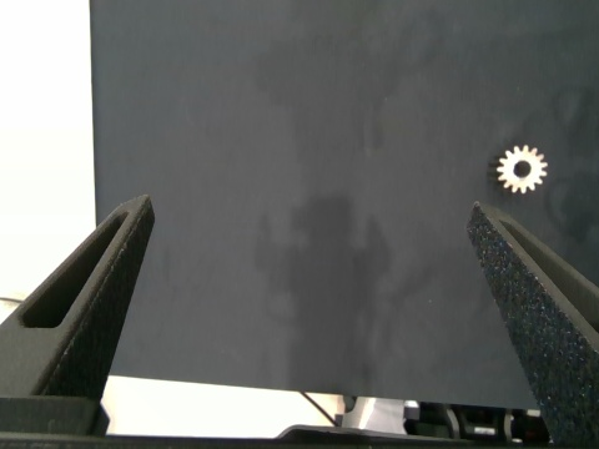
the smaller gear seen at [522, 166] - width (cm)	4.0
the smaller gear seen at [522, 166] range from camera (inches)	14.5
